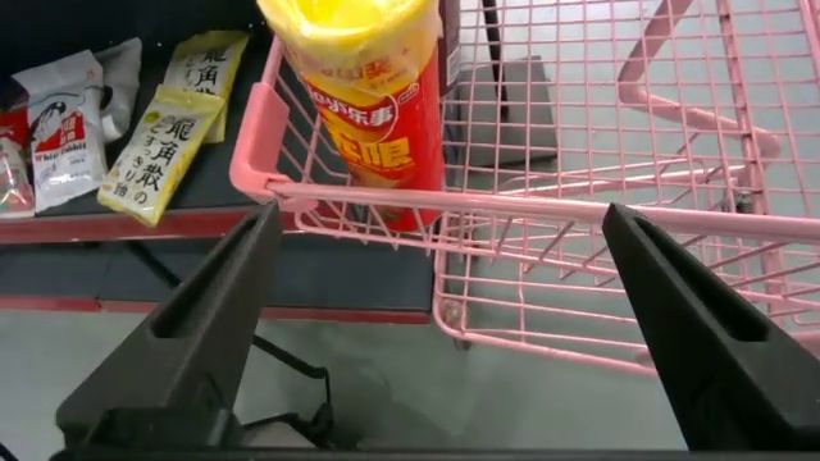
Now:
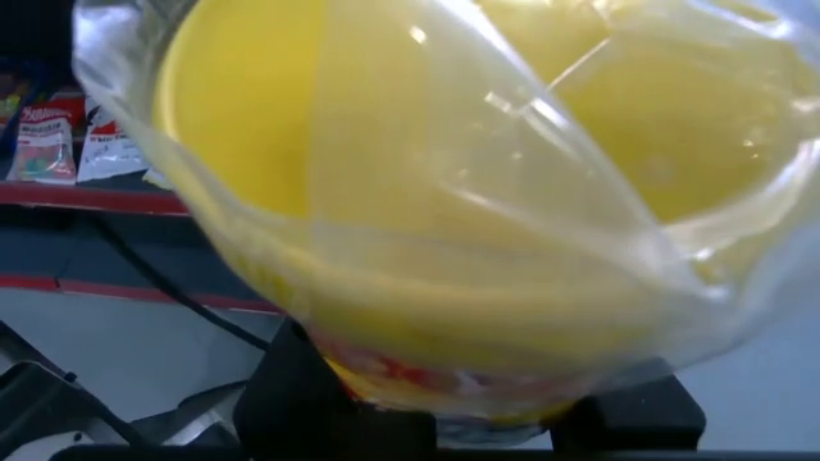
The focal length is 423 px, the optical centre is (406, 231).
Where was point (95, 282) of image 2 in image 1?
[130, 300]
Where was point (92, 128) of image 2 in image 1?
[36, 145]
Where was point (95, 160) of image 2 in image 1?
[46, 183]
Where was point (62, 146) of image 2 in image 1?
[11, 172]
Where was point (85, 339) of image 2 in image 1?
hidden
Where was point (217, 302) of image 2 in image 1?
hidden
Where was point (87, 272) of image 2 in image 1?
[122, 289]
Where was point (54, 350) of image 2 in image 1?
hidden
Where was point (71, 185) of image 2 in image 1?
[32, 216]
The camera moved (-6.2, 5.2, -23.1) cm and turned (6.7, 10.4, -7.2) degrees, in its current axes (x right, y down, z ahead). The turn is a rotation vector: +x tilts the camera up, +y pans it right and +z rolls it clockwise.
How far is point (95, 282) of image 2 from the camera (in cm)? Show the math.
Same point in image 1: (130, 300)
Lens distortion: small
Corrected for the turn = (130, 300) rotated by (-6.7, -10.4, 7.2) degrees = (-16, 320)
Shift in x = -16 - 95 = -111 px
Pixels from centre = -16 - 406 = -422 px
Depth = (focal length * move right - pixels from centre * move ahead) / shift = (423 * (-6.2) - (-422) * (-23.1)) / (-111) = (-2622.6 - 9748.2) / (-111) = -12370.8 / (-111) = 111.4 cm
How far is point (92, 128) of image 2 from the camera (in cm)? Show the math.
Same point in image 1: (36, 145)
Lens distortion: small
Corrected for the turn = (36, 145) rotated by (-6.7, -10.4, 7.2) degrees = (-99, 125)
Shift in x = -99 - 92 = -191 px
Pixels from centre = -99 - 406 = -505 px
Depth = (focal length * move right - pixels from centre * move ahead) / shift = (423 * (-6.2) - (-505) * (-23.1)) / (-191) = (-2622.6 - 11665.5) / (-191) = -14288.1 / (-191) = 74.8 cm
